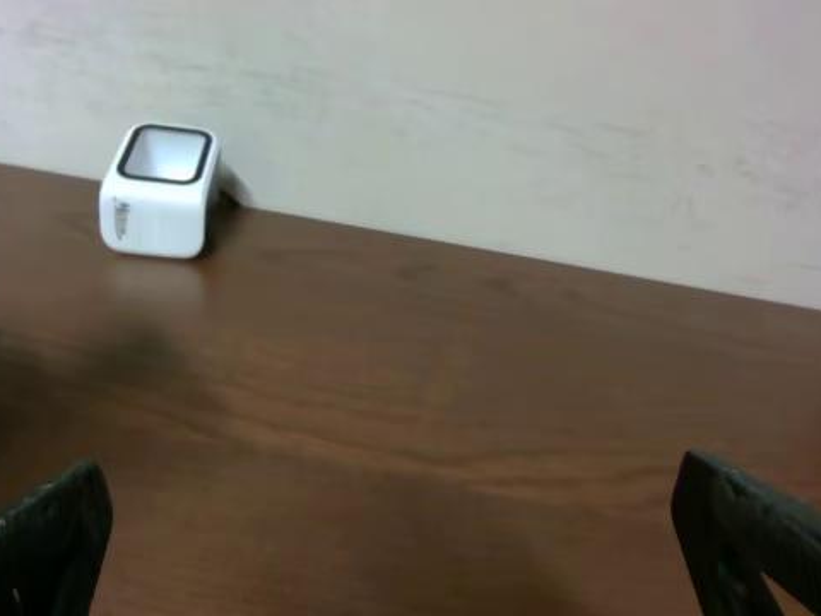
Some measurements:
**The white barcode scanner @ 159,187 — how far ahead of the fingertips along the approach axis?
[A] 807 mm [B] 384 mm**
[B]

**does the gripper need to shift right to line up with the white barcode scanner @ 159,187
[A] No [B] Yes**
[A]

